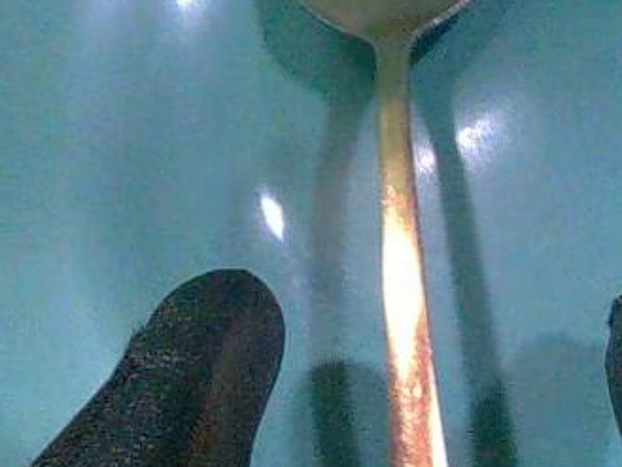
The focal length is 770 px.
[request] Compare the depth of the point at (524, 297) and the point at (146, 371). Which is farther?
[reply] The point at (524, 297).
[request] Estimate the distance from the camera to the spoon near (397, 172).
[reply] 4.6 inches.
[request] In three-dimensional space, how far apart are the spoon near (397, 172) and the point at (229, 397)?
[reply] 2.0 inches.
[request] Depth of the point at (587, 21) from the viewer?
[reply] 4.9 inches.
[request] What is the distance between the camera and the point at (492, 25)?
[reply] 5.1 inches.
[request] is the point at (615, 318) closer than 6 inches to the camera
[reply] Yes.
